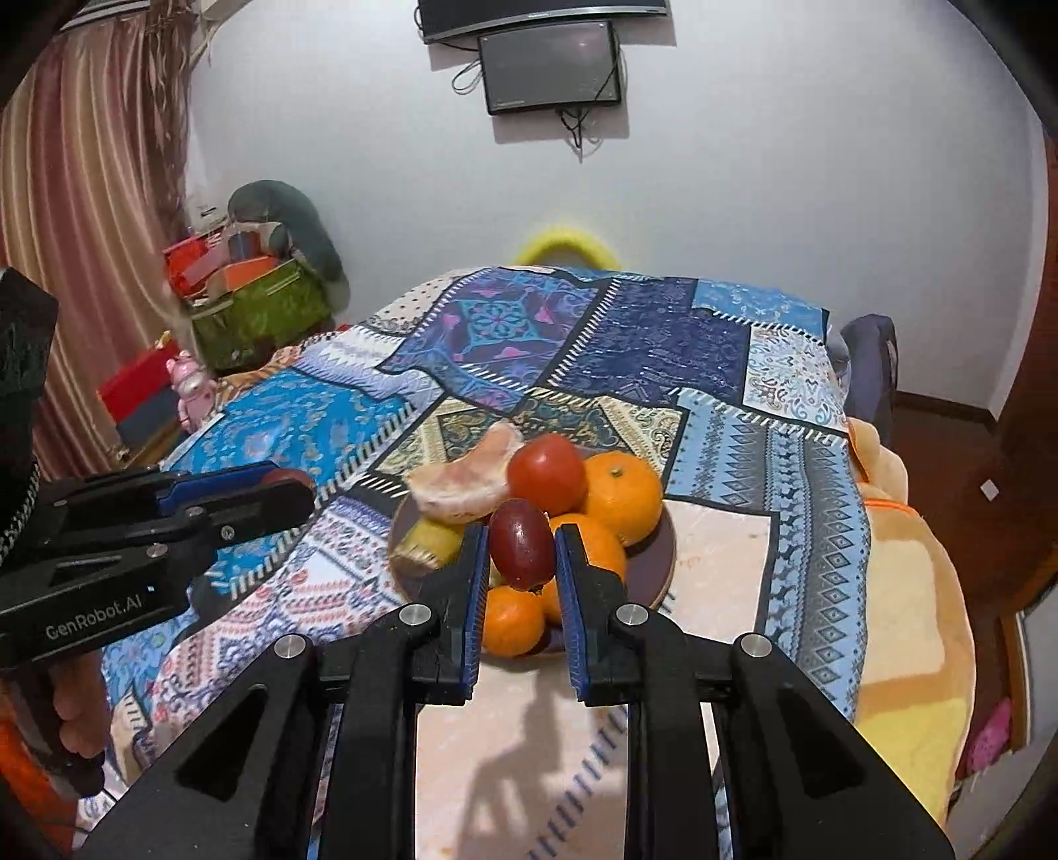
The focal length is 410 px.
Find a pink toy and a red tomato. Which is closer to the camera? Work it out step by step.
Pink toy: pixel (192, 391), depth ≈ 73.9 cm
Red tomato: pixel (547, 473), depth ≈ 22.8 cm
Depths: 22.8 < 73.9
Closer to the camera: red tomato
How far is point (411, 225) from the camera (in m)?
1.280
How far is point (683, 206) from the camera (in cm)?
101.3
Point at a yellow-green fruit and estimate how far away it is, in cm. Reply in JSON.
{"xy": [430, 540], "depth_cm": 23.4}
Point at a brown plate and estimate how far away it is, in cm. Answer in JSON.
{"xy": [655, 563], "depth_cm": 24.2}
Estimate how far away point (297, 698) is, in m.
0.050
